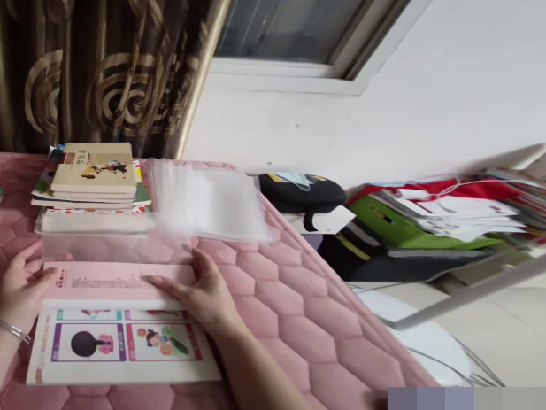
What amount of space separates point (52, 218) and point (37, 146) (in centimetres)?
37.6

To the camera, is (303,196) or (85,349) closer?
(85,349)

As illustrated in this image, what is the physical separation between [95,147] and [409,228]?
1277mm

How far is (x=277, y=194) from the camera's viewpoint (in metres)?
1.09

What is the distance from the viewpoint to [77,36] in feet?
1.49

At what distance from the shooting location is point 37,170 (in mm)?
521

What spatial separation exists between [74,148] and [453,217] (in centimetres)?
141.3

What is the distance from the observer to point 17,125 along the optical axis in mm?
513

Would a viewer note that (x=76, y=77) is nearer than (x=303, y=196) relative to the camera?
Yes

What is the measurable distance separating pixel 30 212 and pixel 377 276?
1.46 m

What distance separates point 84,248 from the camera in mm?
419

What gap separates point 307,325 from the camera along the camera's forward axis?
49.5cm

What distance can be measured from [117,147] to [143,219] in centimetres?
21.5

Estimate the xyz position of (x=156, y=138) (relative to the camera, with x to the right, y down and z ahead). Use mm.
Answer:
(-275, -240, 743)

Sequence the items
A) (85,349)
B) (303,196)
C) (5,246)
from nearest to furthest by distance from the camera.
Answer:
(85,349), (5,246), (303,196)

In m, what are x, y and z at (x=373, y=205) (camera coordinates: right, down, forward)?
(0.352, -0.012, 1.542)

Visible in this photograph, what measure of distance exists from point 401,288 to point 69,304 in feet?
4.84

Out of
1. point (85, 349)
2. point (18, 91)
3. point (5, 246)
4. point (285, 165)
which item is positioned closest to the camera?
point (85, 349)

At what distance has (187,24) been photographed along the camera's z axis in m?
0.53

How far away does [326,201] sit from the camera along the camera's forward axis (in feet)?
3.96

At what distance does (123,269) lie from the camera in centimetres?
36.4

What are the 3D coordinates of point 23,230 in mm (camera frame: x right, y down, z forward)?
(-401, 79, 383)
